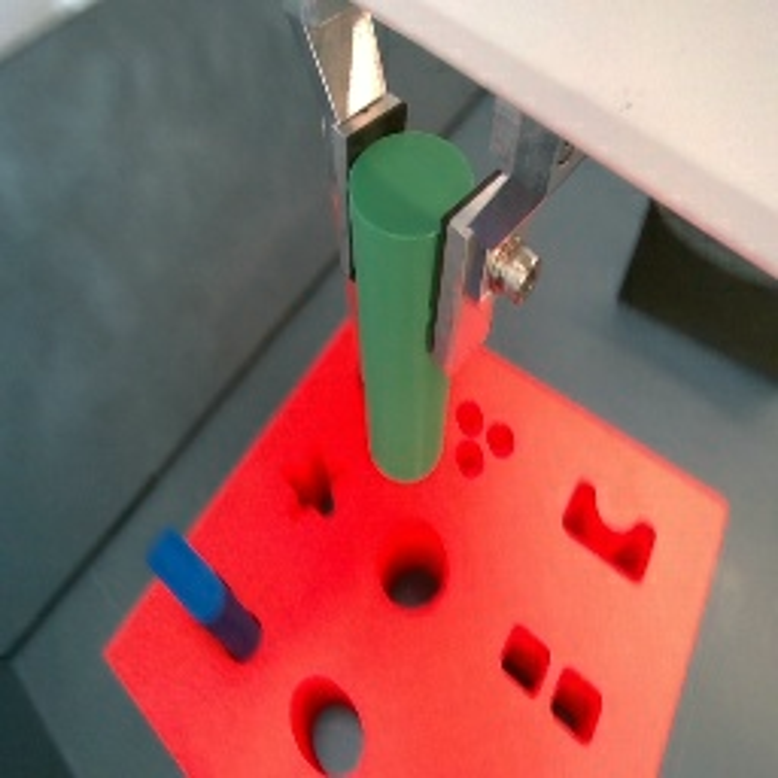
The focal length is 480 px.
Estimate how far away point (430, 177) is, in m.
0.12
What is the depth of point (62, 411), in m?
0.30
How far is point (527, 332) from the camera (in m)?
0.37
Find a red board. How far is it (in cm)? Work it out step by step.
Position in the image: (572, 566)
Edges: (199, 525), (688, 658)
Size in the image = √((688 − 199)² + (658 − 525)²) = 507 px
Actual size ≈ 24.7 cm
Distance = focal length × actual size ÷ size in the image = 480 × 24.7 ÷ 507 = 23.4 cm
